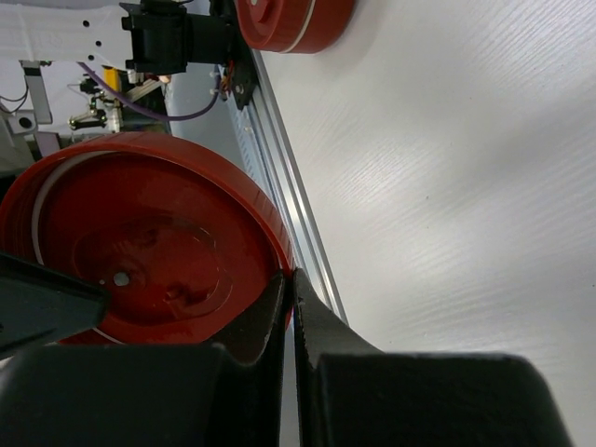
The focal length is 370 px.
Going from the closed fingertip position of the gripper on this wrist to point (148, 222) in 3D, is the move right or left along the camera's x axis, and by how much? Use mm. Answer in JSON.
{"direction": "left", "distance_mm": 57}

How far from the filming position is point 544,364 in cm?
19.7

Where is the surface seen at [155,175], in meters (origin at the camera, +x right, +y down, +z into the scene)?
(-0.055, -0.020, 0.139)

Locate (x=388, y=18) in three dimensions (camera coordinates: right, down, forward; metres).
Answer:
(0.066, -0.151, 0.262)

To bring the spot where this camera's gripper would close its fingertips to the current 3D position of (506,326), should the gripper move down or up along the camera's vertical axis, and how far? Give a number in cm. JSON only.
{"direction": "down", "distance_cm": 3.9}

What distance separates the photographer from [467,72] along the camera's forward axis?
213mm

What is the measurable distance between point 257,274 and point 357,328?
0.754 ft

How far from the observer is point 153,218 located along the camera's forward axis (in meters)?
0.148

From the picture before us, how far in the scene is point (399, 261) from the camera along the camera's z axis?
0.289m

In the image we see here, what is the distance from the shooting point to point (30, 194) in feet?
0.445

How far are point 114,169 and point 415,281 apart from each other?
220 mm

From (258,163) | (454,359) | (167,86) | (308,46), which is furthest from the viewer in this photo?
(167,86)

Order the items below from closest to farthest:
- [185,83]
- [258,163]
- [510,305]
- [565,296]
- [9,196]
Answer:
[9,196], [565,296], [510,305], [258,163], [185,83]

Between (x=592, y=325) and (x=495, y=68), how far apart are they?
0.140m

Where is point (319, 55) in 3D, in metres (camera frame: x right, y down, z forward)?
(0.021, -0.164, 0.347)

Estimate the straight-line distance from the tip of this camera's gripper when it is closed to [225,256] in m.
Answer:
0.028

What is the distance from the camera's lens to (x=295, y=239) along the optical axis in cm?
44.6

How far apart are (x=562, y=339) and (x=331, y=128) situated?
0.244m

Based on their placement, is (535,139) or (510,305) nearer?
(535,139)

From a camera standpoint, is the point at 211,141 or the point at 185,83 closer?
the point at 211,141

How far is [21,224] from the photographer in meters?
0.140

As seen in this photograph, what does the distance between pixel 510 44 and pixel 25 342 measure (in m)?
0.252

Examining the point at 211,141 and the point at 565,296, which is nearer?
the point at 565,296

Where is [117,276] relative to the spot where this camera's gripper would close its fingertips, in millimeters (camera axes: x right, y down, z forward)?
(-73, 1, 5)

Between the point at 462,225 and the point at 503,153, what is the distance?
5.1 cm

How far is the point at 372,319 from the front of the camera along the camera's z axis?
0.333m

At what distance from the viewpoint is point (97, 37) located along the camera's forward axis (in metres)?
0.425
